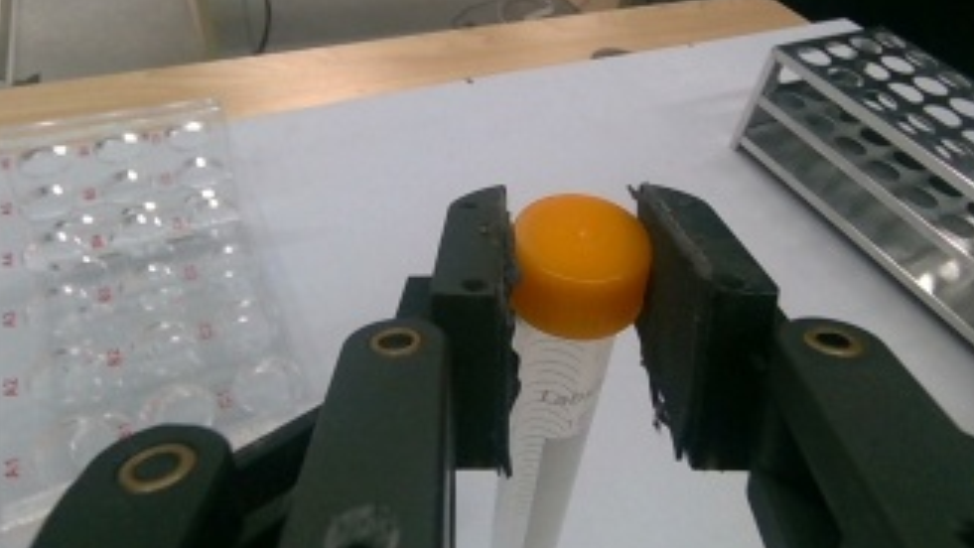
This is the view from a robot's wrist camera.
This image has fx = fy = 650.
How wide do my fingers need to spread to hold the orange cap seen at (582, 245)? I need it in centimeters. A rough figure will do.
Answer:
2 cm
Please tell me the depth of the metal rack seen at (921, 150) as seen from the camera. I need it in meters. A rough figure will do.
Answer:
0.31 m
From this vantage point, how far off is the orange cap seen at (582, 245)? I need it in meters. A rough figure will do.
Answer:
0.10 m
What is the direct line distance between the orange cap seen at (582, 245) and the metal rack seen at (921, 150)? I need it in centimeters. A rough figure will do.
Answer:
29 cm
